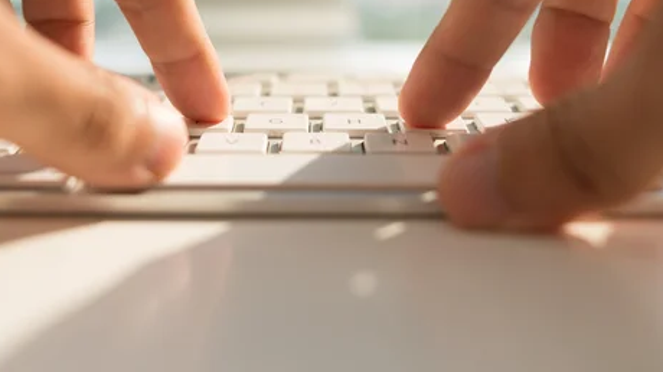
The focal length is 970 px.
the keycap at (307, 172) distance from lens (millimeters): 209
